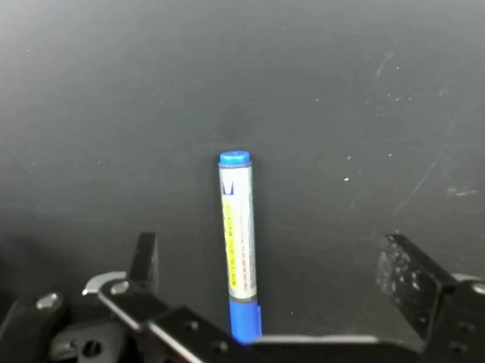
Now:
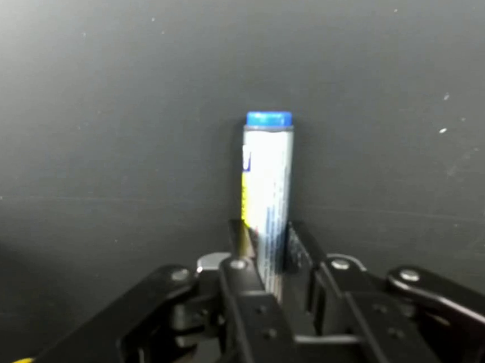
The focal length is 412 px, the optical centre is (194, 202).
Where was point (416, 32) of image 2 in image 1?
[331, 114]
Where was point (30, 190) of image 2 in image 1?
[60, 203]
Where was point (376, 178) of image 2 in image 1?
[302, 207]
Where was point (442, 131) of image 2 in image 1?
[346, 179]
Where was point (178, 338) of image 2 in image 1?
on the gripper
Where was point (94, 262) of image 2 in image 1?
[104, 255]
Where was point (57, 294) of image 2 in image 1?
[75, 277]
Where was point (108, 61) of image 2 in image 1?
[122, 119]
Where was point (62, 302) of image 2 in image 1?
[78, 283]
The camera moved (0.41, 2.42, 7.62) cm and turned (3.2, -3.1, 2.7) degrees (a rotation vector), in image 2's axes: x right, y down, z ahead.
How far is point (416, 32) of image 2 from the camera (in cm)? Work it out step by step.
Same point in image 1: (331, 114)
Lens distortion: small
Corrected for the turn = (331, 114) rotated by (-3.2, 3.1, -2.7) degrees = (351, 129)
Disparity in y = 129 − 32 = 97 px
Pixels from centre = 129 − 202 = -73 px
Depth = (focal length × move down − pixels from centre × move ahead) ÷ disparity = (412 × 2.42 − (-73) × 7.62) ÷ 97 = (997.04 − (-556.26)) ÷ 97 = 1553.3 ÷ 97 = 16.0 cm
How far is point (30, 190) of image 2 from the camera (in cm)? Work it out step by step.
Same point in image 1: (60, 203)
Lens distortion: small
Corrected for the turn = (60, 203) rotated by (-3.2, 3.1, -2.7) degrees = (85, 232)
Disparity in x = 85 − 30 = 55 px
Pixels from centre = 85 − 194 = -109 px
Depth = (focal length × move right − pixels from centre × move ahead) ÷ disparity = (412 × 0.41 − (-109) × 7.62) ÷ 55 = (168.92 − (-830.58)) ÷ 55 = 999.5 ÷ 55 = 18.2 cm
